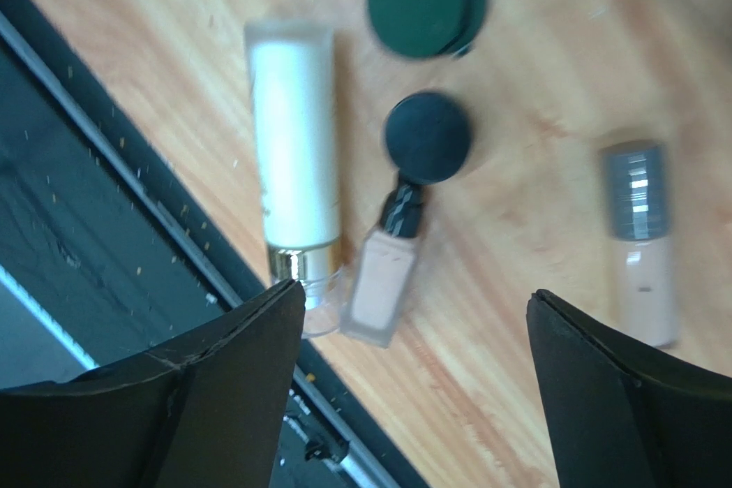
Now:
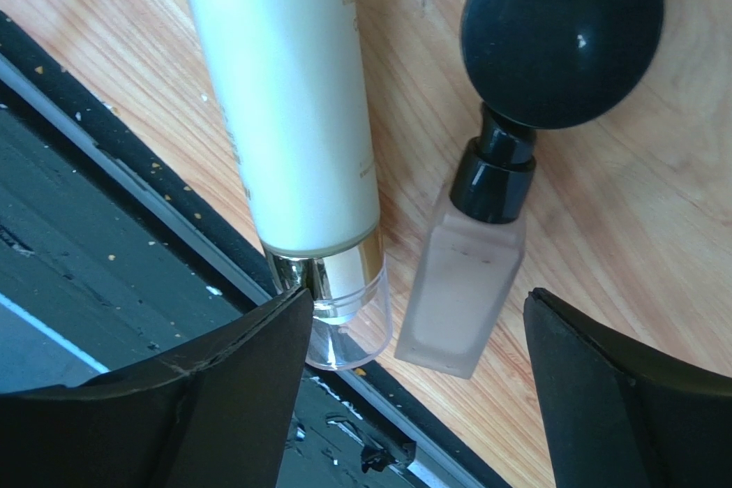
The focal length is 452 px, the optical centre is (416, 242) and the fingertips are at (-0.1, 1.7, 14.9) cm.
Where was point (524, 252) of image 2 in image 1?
[417, 256]
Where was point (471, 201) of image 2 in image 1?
[389, 224]
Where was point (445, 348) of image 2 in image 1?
[371, 324]
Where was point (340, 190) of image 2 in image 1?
[320, 211]
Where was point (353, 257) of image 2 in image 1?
[324, 254]
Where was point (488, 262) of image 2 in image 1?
[397, 260]
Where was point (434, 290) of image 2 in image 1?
[366, 280]
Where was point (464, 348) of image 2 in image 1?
[383, 325]
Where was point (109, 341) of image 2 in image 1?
[112, 341]
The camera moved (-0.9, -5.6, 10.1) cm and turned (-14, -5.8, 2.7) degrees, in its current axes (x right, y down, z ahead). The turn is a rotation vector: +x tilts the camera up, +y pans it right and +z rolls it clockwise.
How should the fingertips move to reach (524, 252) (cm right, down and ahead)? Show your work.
In image 1: (417, 256)
Lens distortion: small
With the camera's turn undone = (417, 256) rotated by (14, 5.8, -2.7) degrees = (462, 143)
Disparity in y = 143 − 252 = -109 px
Pixels from centre = 143 − 242 = -99 px
Depth = (focal length × move down − pixels from centre × move ahead) / disparity = (452 × (-5.6) − (-99) × 10.1) / (-109) = (-2531.2 − (-999.9)) / (-109) = -1531.3 / (-109) = 14.0 cm
Right of the camera = (x − centre x) × depth / focal length = (524 − 416) × 14.0 / 452 = 3.3 cm
Down from the camera = (y − centre y) × depth / focal length = (252 − 242) × 14.0 / 452 = 0.3 cm
From the fingertips = (right, down, depth) − fingertips = (3.3, 0.3, 14.0) − (-0.1, 1.7, 14.9) = (3.4, -1.4, -0.9) cm
Between the fingers? maybe
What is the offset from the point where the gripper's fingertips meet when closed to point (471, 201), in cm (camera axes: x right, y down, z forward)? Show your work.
In image 1: (389, 224)
Lens distortion: small
With the camera's turn undone = (389, 224) rotated by (14, 5.8, -2.7) degrees = (431, 110)
Disparity in y = 110 − 201 = -91 px
Pixels from centre = 110 − 242 = -132 px
Depth = (focal length × move down − pixels from centre × move ahead) / disparity = (452 × (-5.6) − (-132) × 10.1) / (-91) = (-2531.2 − (-1333.2)) / (-91) = -1198 / (-91) = 13.2 cm
Right of the camera = (x − centre x) × depth / focal length = (471 − 416) × 13.2 / 452 = 1.6 cm
Down from the camera = (y − centre y) × depth / focal length = (201 − 242) × 13.2 / 452 = -1.2 cm
From the fingertips = (right, down, depth) − fingertips = (1.6, -1.2, 13.2) − (-0.1, 1.7, 14.9) = (1.7, -2.9, -1.7) cm
Between the fingers? no
